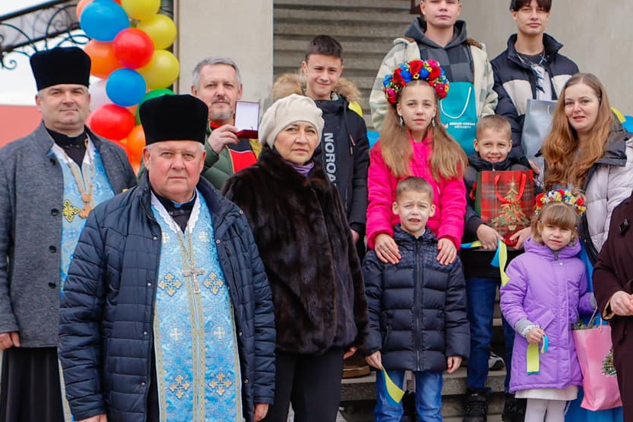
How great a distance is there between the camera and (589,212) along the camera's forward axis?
4.48 m

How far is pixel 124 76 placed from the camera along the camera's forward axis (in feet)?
19.0

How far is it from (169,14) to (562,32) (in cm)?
275

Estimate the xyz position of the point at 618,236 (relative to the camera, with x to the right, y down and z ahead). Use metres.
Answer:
(1.16, 0.10, 3.97)

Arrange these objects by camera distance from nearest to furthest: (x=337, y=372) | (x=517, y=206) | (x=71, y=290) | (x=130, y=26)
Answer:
(x=71, y=290)
(x=337, y=372)
(x=517, y=206)
(x=130, y=26)

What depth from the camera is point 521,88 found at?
5.10 m

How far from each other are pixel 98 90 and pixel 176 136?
2.65 meters

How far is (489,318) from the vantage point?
4.87 meters

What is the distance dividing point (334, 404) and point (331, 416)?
44 mm

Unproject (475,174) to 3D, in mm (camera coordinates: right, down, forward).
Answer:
(724, -167, 4807)

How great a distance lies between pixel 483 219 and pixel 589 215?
1.61ft

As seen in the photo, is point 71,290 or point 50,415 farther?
point 50,415

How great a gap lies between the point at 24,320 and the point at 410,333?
1.48 meters

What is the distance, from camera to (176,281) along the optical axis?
3.46m

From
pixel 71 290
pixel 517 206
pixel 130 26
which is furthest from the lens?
pixel 130 26

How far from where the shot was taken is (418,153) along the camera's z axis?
467cm

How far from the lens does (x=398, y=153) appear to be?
15.2ft

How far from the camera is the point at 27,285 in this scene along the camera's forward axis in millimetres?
4301

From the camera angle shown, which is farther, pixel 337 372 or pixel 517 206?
pixel 517 206

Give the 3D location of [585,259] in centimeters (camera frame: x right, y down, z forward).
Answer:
(116, 21, 449)

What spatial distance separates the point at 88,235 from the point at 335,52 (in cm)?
180

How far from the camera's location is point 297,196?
392 centimetres

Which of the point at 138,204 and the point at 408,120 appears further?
the point at 408,120
